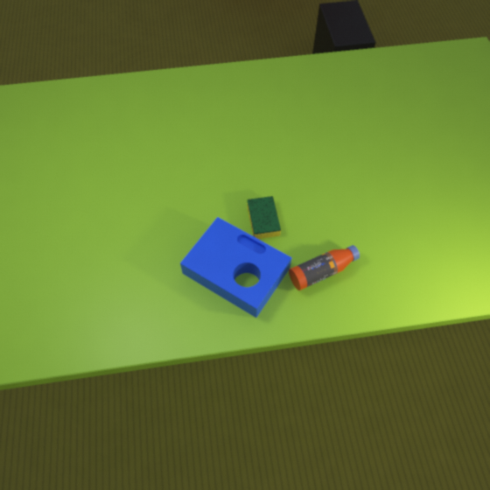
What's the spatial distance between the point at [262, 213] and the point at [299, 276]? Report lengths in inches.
7 inches
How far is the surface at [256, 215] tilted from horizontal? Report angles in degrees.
0 deg
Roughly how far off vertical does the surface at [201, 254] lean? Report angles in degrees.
90 deg
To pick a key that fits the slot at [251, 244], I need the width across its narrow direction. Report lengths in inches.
1 inch
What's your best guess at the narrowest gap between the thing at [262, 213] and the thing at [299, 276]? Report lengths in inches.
3 inches
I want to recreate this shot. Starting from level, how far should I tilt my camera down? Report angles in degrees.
60 deg
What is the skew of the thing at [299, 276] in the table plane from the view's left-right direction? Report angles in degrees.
26 deg
